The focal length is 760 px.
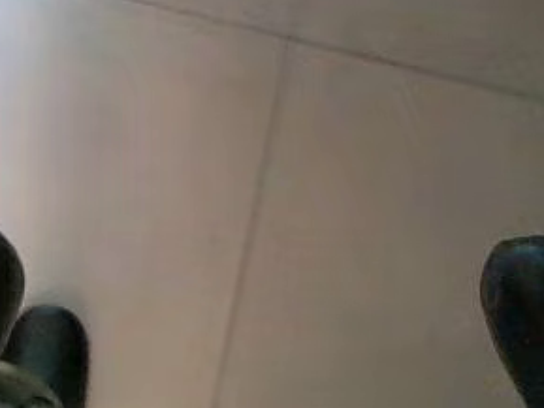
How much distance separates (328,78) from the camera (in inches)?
25.17

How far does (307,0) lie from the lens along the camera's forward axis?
25.22 inches

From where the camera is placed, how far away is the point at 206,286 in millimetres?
610

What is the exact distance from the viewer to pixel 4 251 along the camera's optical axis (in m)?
0.101

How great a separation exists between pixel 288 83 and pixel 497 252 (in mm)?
537

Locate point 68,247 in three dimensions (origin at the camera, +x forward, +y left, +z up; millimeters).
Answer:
(590, 161, -34)

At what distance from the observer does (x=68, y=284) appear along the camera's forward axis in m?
0.589

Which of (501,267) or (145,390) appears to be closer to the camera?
(501,267)

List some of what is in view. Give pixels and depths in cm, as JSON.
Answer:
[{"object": "tiled floor", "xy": [145, 109], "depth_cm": 60.8}]

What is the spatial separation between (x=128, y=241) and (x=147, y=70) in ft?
0.459

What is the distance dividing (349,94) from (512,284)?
0.552m

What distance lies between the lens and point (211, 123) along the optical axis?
61.8 cm

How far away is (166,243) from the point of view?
605 mm

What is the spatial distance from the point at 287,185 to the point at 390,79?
0.126m

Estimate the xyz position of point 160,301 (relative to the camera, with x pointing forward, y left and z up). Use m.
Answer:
(0.603, 0.089, -0.078)

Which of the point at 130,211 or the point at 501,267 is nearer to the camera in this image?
the point at 501,267

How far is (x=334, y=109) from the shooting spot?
0.638 meters
